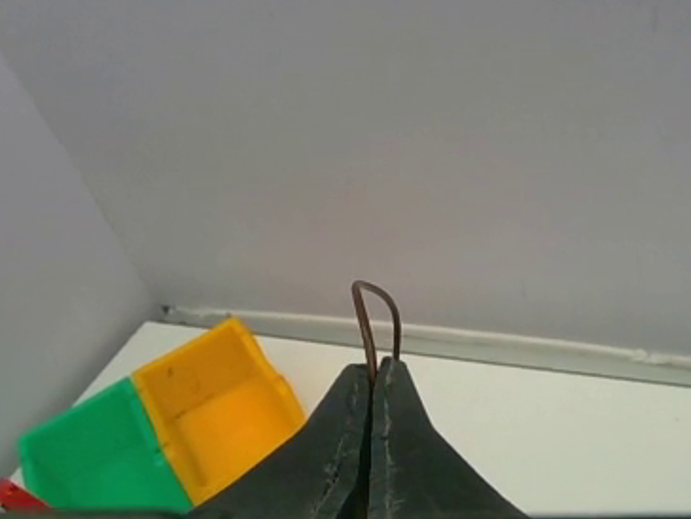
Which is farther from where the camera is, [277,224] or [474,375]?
[277,224]

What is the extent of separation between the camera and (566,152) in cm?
58.7

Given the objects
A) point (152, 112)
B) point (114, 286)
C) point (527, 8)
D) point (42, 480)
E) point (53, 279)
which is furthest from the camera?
point (114, 286)

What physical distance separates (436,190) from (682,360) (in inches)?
10.79

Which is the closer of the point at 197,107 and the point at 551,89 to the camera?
the point at 551,89

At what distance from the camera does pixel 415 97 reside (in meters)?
0.620

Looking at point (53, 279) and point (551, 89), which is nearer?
point (551, 89)

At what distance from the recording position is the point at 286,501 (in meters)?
0.081

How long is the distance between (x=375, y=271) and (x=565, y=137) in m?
0.276

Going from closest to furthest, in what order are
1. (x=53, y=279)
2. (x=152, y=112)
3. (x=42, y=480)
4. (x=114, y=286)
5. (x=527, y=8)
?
(x=527, y=8) < (x=42, y=480) < (x=152, y=112) < (x=53, y=279) < (x=114, y=286)

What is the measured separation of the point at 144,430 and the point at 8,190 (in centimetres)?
32.1

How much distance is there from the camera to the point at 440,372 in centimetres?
74.6

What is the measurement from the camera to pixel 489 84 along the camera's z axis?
1.899 feet

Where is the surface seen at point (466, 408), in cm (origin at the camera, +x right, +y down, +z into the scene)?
(11.4, 14.0, 69.6)

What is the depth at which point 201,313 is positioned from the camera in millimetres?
977

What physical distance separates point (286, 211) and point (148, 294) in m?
0.305

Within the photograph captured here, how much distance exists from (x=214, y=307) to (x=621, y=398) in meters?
0.532

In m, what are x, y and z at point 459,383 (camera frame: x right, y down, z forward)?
(0.111, 0.121, 0.723)

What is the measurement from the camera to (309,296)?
2.864 ft

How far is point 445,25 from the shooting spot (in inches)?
22.15

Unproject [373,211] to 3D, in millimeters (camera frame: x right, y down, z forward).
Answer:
(29, -47, 733)

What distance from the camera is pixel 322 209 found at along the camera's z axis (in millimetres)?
764

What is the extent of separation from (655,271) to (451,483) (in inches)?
23.45
